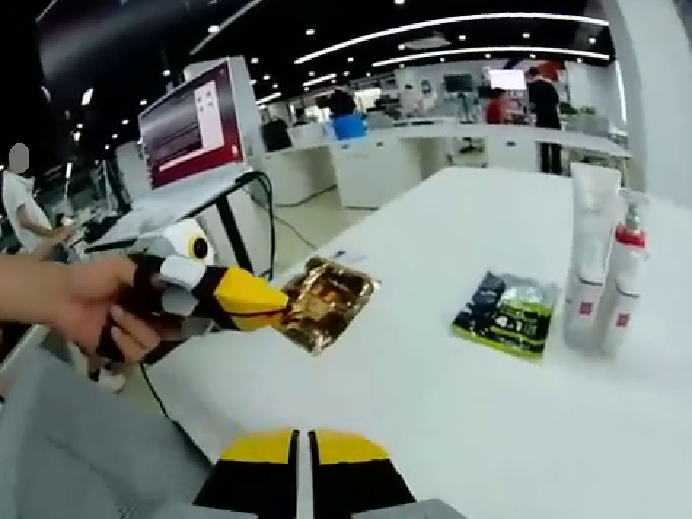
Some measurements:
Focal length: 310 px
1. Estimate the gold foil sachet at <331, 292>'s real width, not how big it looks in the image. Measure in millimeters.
Something like 59 millimeters.
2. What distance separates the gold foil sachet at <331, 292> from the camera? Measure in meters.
The depth is 0.196 meters.
